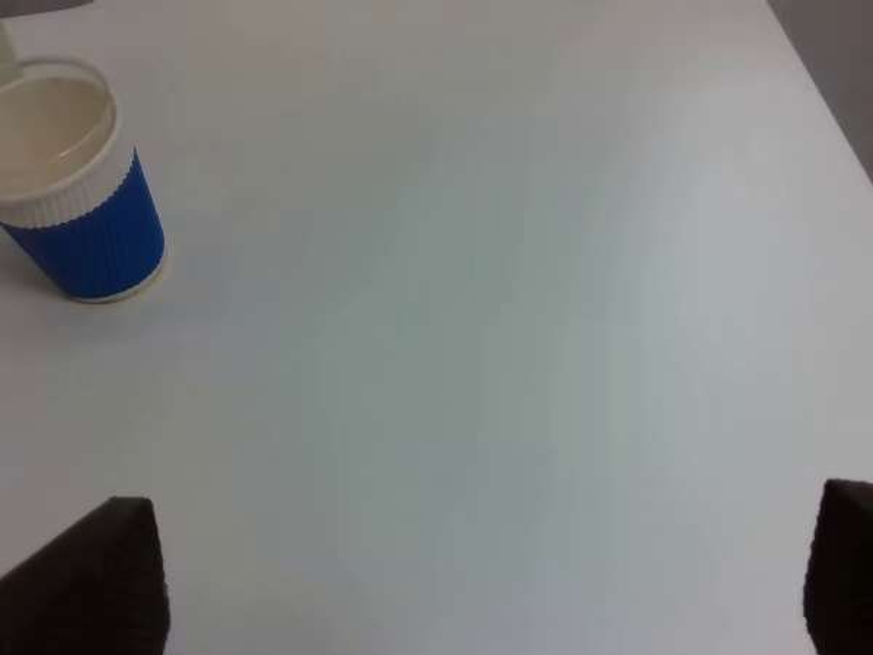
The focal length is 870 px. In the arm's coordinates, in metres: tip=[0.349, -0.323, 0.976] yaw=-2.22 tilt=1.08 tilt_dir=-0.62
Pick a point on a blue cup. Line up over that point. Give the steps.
Blue cup: at (73, 175)
Spot straight below the gripper: below the image
Error right in the image ~ -0.174 m
Error up in the image ~ 0.244 m
Image right, in the arm's axes = (cos(yaw), sin(yaw)) = (cos(-2.22), sin(-2.22)) = (-0.605, -0.797)
Image up, in the arm's axes = (-sin(yaw), cos(yaw)) = (0.797, -0.605)
Move = error right * image right + error up * image up = -0.174 * (-0.605, -0.797) + 0.244 * (0.797, -0.605) = (0.300, -0.009) m
Goal = tip + move = (0.349, -0.323) + (0.300, -0.009) = (0.649, -0.332) m
Length of the move = sqrt(0.300**2 + (-0.009)**2) = 0.300 m
Lined up already (within 0.02 m)? 0.300 >= 0.02, so no
